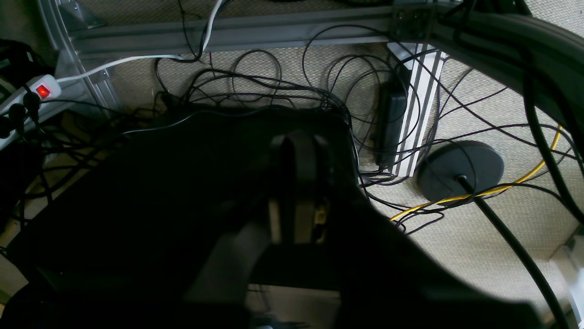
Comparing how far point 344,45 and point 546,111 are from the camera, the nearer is point 546,111.
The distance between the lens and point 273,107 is 67.9 cm.
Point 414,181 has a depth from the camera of 76.8 cm.
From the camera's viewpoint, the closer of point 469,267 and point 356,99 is point 356,99.
